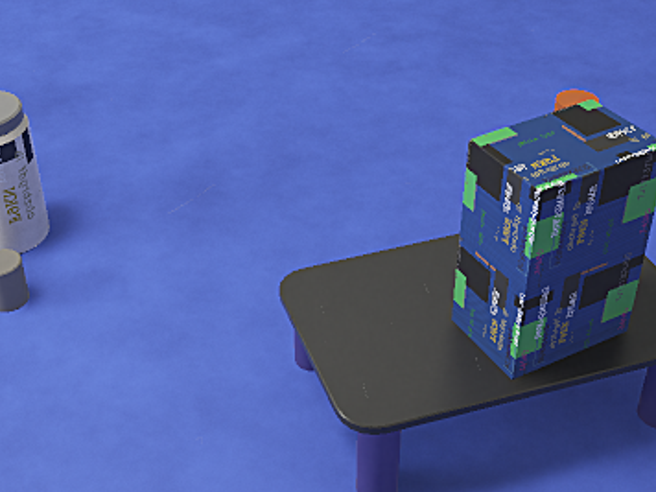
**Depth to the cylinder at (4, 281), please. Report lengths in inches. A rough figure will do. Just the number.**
33

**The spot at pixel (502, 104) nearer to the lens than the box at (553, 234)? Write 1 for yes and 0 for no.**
0

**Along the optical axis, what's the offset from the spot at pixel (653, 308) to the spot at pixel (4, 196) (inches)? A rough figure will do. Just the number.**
5

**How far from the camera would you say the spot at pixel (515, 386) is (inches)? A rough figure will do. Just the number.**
27

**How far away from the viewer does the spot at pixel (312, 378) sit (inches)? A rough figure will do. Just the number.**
32

